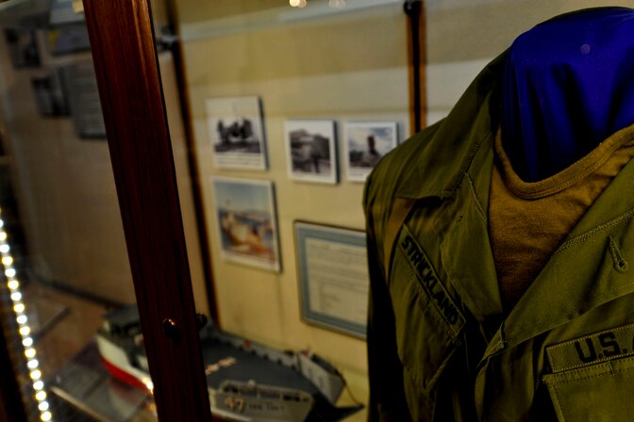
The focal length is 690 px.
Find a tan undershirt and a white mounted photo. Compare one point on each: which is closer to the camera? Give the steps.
Tan undershirt: at (549, 205), depth: about 69.7 cm
White mounted photo: at (247, 222), depth: about 129.4 cm
Compare the depths: 69.7 < 129.4
Closer: tan undershirt
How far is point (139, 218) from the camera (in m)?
0.791
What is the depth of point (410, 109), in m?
1.019
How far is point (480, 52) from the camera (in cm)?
91.4
